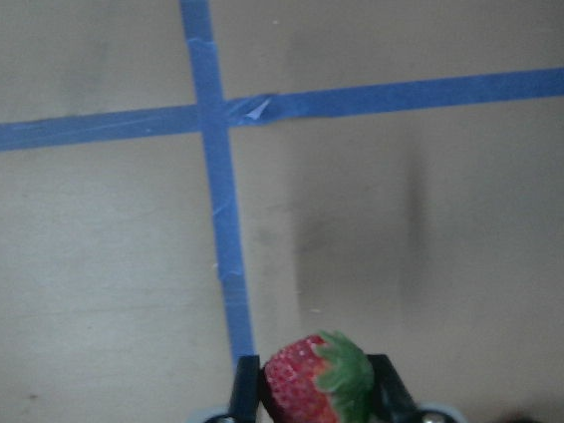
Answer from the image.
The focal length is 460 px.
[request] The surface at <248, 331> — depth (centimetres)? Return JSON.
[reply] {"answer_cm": 18.8}
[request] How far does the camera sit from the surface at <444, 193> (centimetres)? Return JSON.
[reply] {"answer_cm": 17.6}
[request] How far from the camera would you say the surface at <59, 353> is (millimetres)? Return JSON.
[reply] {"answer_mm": 191}
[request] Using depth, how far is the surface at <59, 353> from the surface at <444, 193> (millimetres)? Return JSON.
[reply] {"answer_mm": 169}
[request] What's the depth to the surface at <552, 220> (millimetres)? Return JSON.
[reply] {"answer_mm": 178}
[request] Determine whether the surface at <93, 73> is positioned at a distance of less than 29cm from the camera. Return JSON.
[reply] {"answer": true}
